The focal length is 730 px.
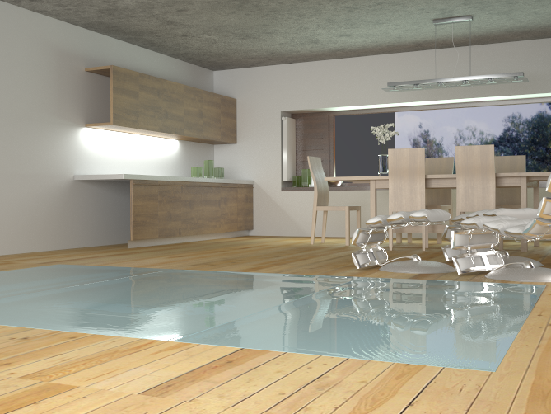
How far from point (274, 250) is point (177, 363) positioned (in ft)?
17.1

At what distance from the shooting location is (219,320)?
3.10 meters

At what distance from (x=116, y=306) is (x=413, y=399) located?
196cm

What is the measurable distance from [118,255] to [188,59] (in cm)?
399

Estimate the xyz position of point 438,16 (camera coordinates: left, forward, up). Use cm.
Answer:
(-172, 785, 202)

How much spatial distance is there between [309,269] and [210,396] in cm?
354

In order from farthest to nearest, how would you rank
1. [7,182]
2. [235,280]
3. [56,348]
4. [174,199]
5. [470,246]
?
[174,199] > [7,182] > [470,246] > [235,280] > [56,348]

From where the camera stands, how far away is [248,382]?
2050mm

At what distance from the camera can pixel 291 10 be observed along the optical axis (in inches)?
294

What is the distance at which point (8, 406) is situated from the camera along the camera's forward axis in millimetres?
1787

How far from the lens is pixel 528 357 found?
2407 mm

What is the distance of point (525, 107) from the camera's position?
9591 mm

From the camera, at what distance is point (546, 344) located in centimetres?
263

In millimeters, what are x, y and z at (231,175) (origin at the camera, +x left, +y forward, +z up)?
(648, 10767, 469)

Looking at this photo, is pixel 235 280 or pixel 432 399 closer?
pixel 432 399

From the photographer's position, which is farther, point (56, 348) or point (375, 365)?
point (56, 348)

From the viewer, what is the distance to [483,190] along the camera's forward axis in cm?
708

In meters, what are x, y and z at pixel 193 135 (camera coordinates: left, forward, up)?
(1.07, 9.55, 0.94)

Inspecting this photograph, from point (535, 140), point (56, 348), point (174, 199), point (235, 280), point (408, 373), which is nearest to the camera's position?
point (408, 373)

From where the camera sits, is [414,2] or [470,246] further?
[414,2]

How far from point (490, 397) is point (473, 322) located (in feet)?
3.95

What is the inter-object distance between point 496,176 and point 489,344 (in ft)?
15.8

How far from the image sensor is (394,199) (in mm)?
7451
